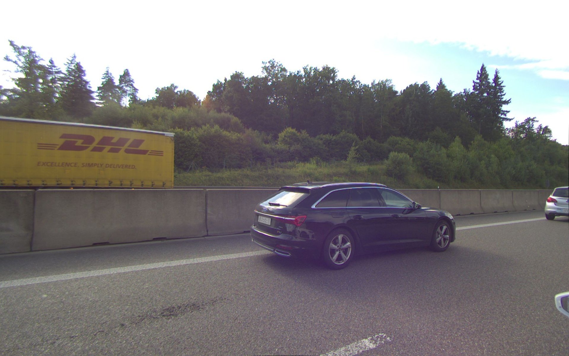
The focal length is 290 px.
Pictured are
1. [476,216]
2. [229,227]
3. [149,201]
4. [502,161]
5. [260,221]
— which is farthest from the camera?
[502,161]

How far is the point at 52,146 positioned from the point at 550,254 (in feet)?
63.0

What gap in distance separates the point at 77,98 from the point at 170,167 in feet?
148

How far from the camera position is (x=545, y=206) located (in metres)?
12.6

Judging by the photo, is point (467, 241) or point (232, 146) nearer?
point (467, 241)

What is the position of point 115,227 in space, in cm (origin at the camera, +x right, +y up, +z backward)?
(-388, -103, -662)

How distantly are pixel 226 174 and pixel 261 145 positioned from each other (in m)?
13.0

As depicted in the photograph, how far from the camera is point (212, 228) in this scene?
7635 mm

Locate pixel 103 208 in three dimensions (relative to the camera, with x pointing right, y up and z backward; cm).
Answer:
(-411, -61, -654)

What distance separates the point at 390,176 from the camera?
143ft

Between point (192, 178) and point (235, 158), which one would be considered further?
point (235, 158)

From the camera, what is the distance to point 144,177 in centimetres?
1658

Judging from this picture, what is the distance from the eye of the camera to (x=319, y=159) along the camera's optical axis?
150 feet

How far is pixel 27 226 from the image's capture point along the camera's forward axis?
584 centimetres

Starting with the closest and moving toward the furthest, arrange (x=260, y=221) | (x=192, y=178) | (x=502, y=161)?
(x=260, y=221) → (x=192, y=178) → (x=502, y=161)

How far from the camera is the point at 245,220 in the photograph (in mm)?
5146

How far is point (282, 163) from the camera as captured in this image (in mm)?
41832

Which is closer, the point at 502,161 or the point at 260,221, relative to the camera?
the point at 260,221

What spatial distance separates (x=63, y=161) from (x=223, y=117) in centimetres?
4823

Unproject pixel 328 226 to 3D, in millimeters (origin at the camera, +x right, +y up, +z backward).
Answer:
(740, -792, -5176)

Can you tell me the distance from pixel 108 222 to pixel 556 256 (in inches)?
381

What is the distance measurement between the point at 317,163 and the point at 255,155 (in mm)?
9420

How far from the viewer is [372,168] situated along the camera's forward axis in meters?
44.9
